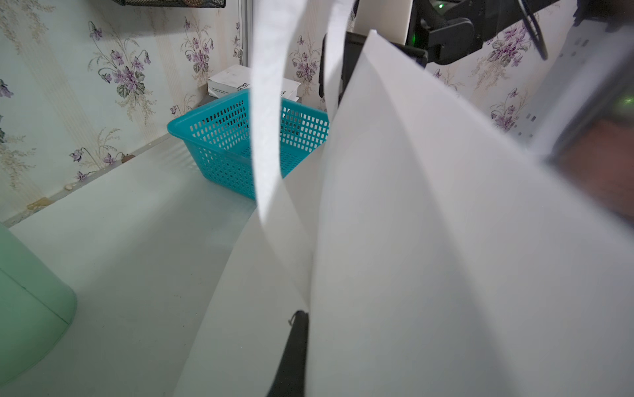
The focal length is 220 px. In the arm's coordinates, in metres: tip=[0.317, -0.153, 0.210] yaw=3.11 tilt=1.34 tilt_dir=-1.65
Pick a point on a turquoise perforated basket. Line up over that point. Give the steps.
Turquoise perforated basket: at (212, 128)
Where the gripper would land: below the picture
Gap right in the picture ≈ -0.181 m
Gap up in the picture ≈ 0.388 m
Picture right, in the arm's axes = (cos(yaw), sin(yaw)) = (cos(3.11), sin(3.11)) = (-1.000, 0.032)
Picture up, in the arm's axes = (-sin(yaw), cos(yaw)) = (-0.032, -1.000)
Move = gap right × picture right + gap up × picture up = -0.181 × (-1.000, 0.032) + 0.388 × (-0.032, -1.000) = (0.169, -0.394) m
Target = tip + move = (0.317, -0.153) + (0.169, -0.394) = (0.486, -0.547) m
Length of the move = √(0.169² + (-0.394)²) = 0.429 m
Lined up to begin with (within 0.02 m)? 0.429 ≥ 0.02, so no
